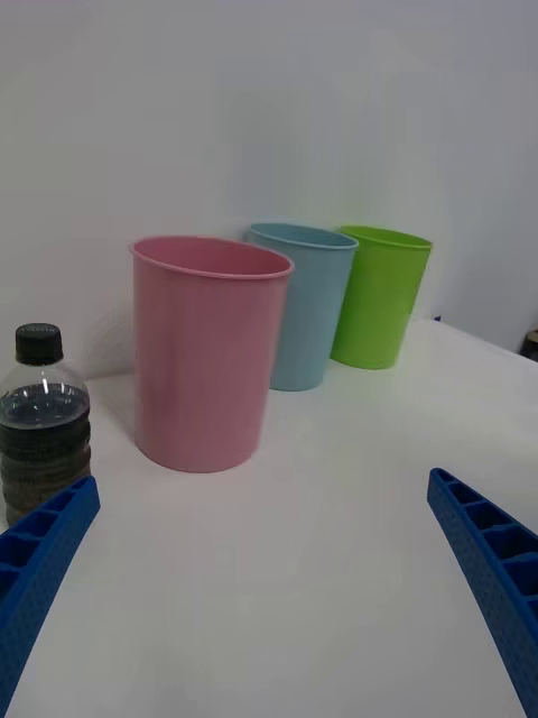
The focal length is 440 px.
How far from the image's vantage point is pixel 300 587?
35.7cm

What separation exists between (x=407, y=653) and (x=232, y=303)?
1.003 feet

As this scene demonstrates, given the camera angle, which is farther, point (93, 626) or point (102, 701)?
point (93, 626)

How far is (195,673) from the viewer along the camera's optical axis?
0.285m

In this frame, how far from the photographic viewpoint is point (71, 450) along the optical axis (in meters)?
0.343

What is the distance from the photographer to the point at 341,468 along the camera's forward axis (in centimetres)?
51.7

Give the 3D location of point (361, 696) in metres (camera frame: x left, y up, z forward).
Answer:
(-0.061, -0.218, 0.284)

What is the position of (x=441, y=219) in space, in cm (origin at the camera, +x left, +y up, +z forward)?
(-37.8, 30.9, 95.5)

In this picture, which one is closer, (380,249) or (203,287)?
(203,287)

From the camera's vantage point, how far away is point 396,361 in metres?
0.838

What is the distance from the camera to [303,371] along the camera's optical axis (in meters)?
0.669

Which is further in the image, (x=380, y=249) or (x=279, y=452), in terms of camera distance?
(x=380, y=249)

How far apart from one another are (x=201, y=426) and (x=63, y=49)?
1.377 ft

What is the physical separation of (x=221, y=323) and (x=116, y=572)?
0.743 feet

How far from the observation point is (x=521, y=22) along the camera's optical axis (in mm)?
853

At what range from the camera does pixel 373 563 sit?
0.387 metres

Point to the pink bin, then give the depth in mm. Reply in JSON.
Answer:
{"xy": [204, 355], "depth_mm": 420}

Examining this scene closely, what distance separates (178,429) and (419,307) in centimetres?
76.7
